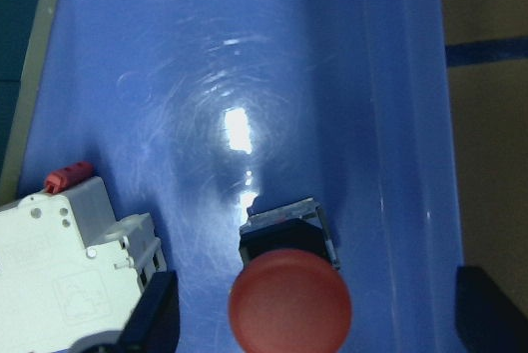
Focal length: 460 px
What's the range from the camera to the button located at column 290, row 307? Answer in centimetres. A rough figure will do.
14 cm
